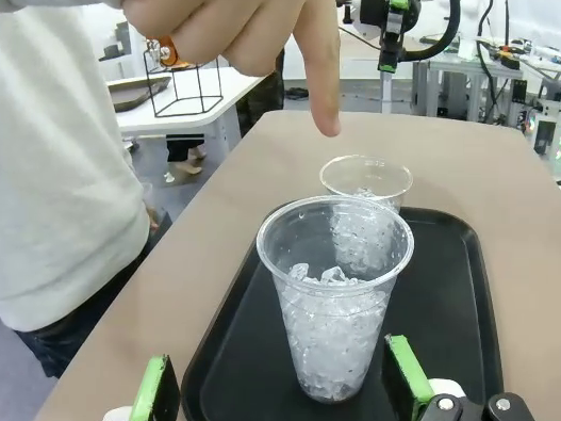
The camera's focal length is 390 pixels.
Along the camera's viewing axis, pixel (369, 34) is 592 millimetres out.
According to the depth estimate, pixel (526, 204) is 499 millimetres from the camera.
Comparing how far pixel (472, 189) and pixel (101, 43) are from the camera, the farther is pixel (101, 43).
